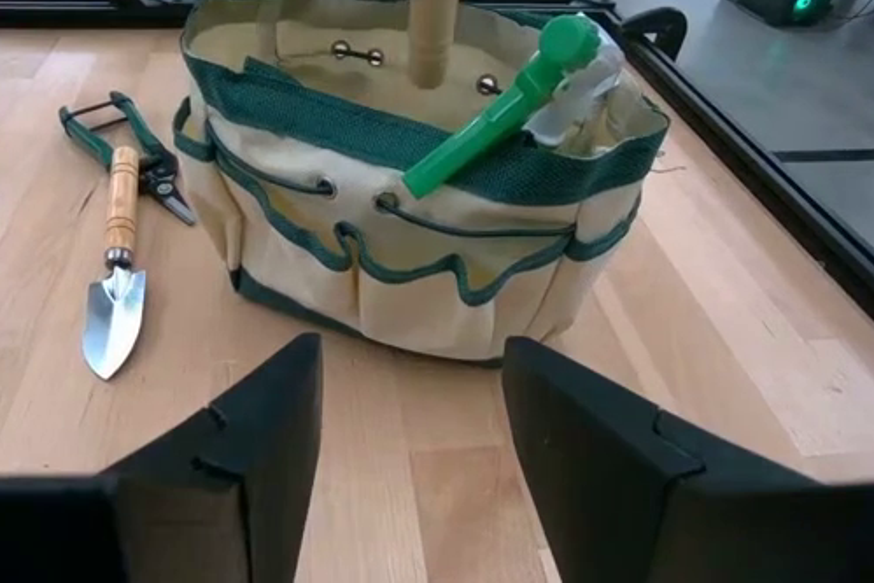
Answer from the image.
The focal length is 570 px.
Relative to where the hand is now, is the wooden-handled trowel at (114, 305) left or right?
Answer:
Should be left.
Could you estimate how far the cream gardening bag at (452, 270) is from the fingertips of the gripper?
Answer:
12.8 cm, roughly.
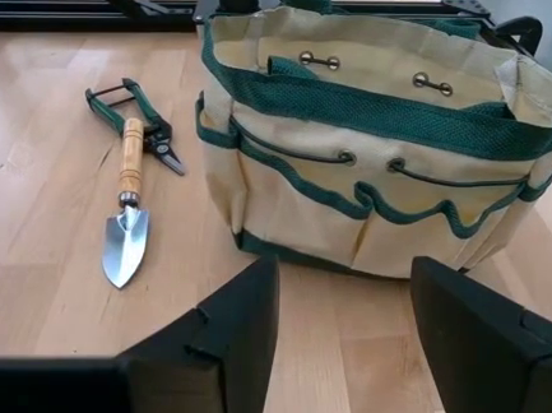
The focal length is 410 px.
Relative to where the hand is now, is the wooden-handled trowel at (128, 226) left or right?
Answer:
Should be left.
Could you estimate how far the cream gardening bag at (388, 130) is from the fingertips of the gripper?
Answer:
10.2 cm, roughly.
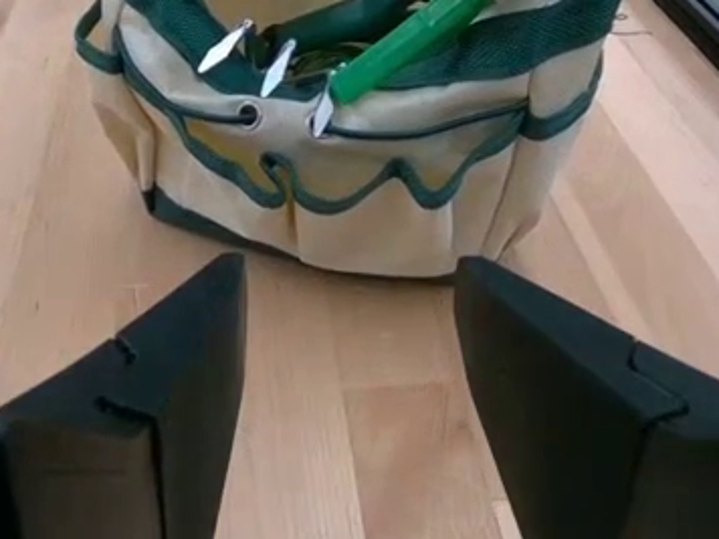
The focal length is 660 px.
Relative to where the hand is now, is the cream gardening bag at (411, 190) left or right?
Answer:
Should be right.
